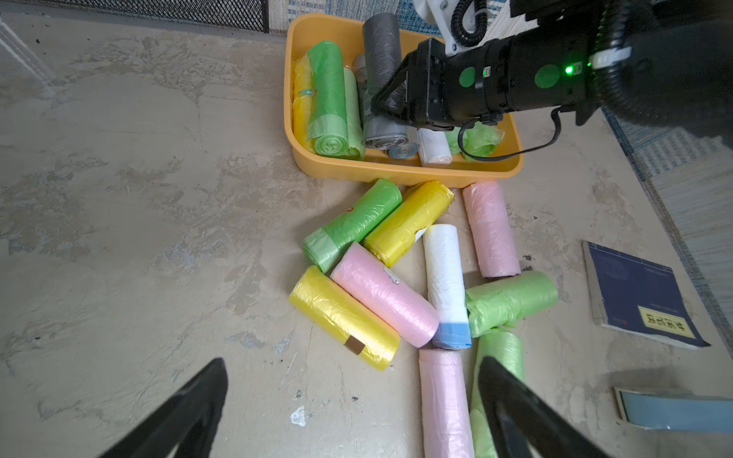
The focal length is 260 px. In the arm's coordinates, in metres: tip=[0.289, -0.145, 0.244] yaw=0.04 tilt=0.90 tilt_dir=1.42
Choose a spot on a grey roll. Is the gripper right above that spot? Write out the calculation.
Grey roll: pixel (382, 44)
Going straight down, the gripper lands at: (309, 348)
Error right in the image ~ 0.062 m
Error up in the image ~ 0.338 m
Image right, in the arm's axes = (cos(yaw), sin(yaw)) = (cos(0.04), sin(0.04)) = (0.999, 0.040)
Image up, in the arm's axes = (-sin(yaw), cos(yaw)) = (-0.040, 0.999)
Move = error right * image right + error up * image up = 0.062 * (0.999, 0.040) + 0.338 * (-0.040, 0.999) = (0.048, 0.340) m
Goal = tip + move = (0.289, -0.145) + (0.048, 0.340) = (0.337, 0.195) m
Length of the move = sqrt(0.048**2 + 0.340**2) = 0.343 m
Lined up (within 0.02 m)? 0.343 >= 0.02, so no
